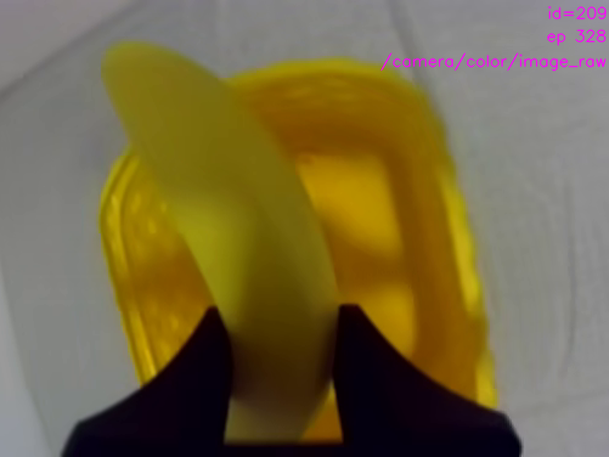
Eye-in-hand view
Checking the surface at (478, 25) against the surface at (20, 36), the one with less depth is the surface at (478, 25).
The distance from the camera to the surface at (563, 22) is 26.6 centimetres.
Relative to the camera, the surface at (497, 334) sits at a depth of 29.4 centimetres.
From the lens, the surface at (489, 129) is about 29.0 centimetres away.
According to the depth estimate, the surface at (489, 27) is 28.4 centimetres from the camera.
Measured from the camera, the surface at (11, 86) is 42.3 centimetres away.
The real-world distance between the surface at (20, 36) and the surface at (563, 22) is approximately 46.9 centimetres.
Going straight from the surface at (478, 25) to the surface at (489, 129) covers 7.3 centimetres.
